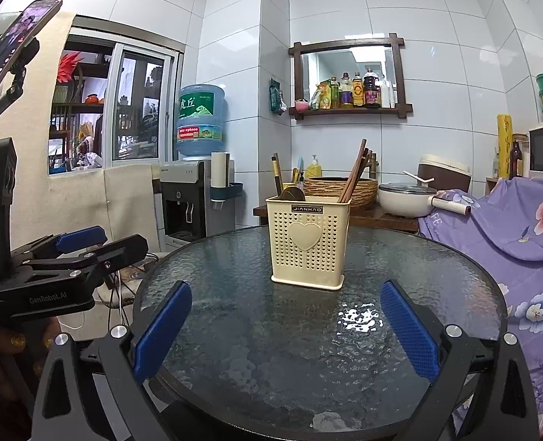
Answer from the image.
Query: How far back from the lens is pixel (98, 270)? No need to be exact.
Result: 4 inches.
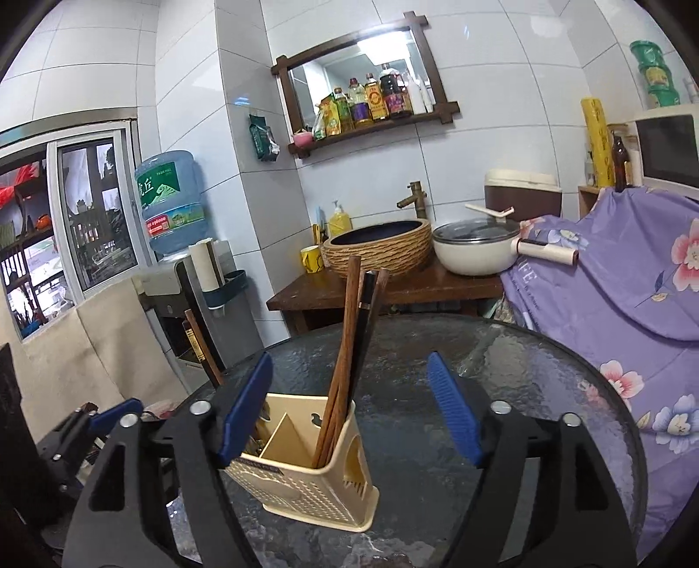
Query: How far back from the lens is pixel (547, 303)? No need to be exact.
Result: 22 inches.
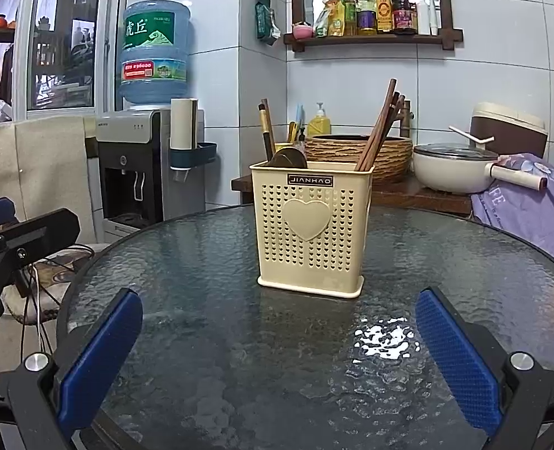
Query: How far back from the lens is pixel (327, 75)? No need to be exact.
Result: 55 inches.
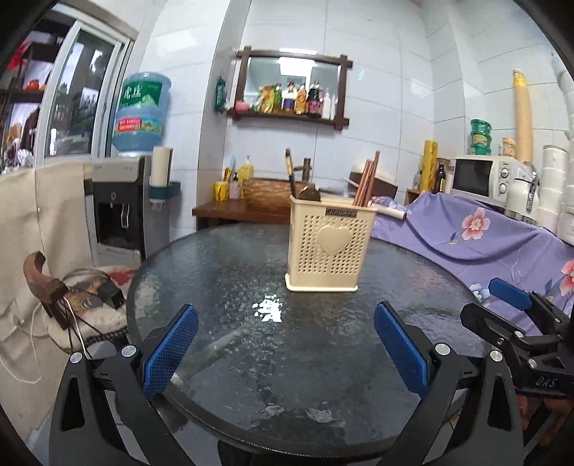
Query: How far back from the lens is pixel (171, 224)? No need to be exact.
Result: 42 inches.
